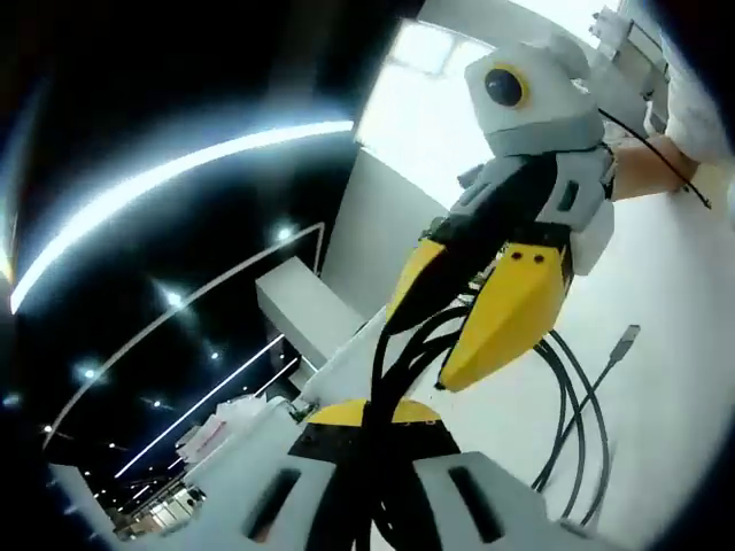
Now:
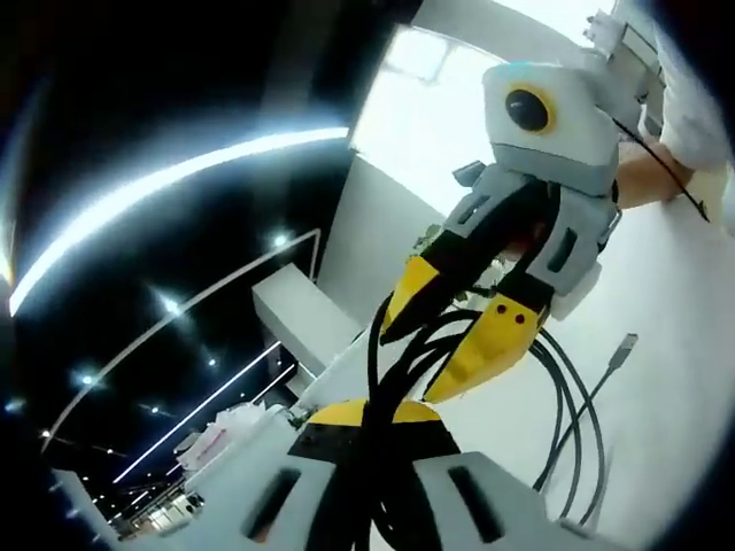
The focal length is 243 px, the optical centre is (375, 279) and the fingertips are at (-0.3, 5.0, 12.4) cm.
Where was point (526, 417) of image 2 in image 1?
[528, 413]
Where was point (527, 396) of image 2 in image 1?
[527, 393]
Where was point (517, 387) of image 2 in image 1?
[518, 384]
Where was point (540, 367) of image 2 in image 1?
[543, 364]
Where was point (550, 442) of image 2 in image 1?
[553, 438]
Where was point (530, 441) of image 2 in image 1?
[531, 437]
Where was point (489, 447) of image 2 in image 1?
[489, 447]
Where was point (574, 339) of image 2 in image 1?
[576, 331]
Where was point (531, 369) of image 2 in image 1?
[534, 365]
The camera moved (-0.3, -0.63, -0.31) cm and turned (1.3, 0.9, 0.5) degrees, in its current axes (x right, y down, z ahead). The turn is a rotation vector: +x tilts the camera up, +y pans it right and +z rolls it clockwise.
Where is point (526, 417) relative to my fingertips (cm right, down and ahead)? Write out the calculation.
Same point in image 1: (528, 413)
Lens distortion: too large to triangulate
Depth by eye ≈ 20.3 cm
Right of the camera ≈ 17.2 cm
Down from the camera ≈ 15.7 cm
From the fingertips = (right, down, depth) − fingertips = (17.2, 15.7, 20.3) − (-0.3, 5.0, 12.4) = (17.5, 10.7, 7.9) cm
Between the fingers? no
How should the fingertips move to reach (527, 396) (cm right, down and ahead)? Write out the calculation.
Same point in image 1: (527, 393)
Lens distortion: too large to triangulate
Depth by eye ≈ 23.1 cm
Right of the camera ≈ 18.8 cm
Down from the camera ≈ 14.5 cm
From the fingertips = (right, down, depth) − fingertips = (18.8, 14.5, 23.1) − (-0.3, 5.0, 12.4) = (19.1, 9.5, 10.7) cm
Between the fingers? no
